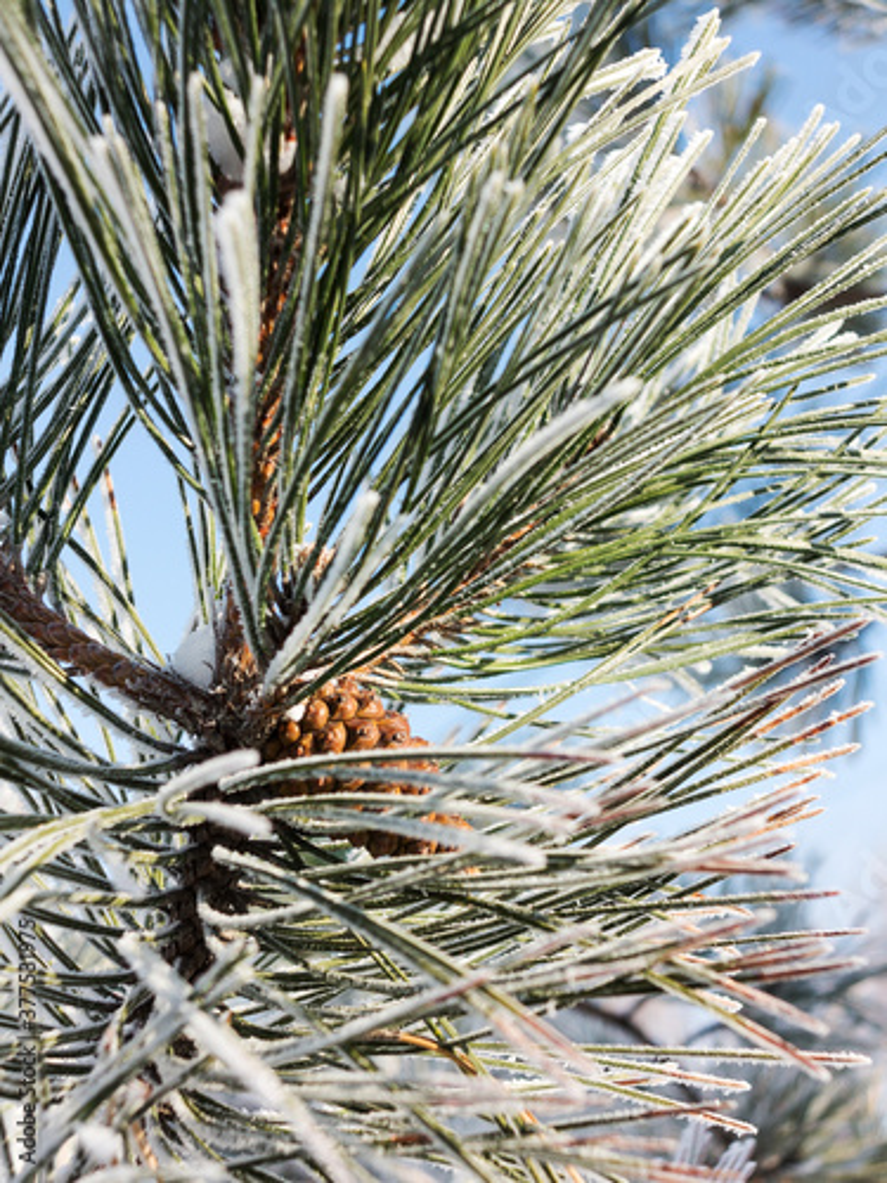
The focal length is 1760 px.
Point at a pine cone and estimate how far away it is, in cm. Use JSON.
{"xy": [355, 734], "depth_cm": 44.1}
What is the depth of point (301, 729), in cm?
43.3
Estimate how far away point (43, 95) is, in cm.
32.8
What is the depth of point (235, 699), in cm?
43.4
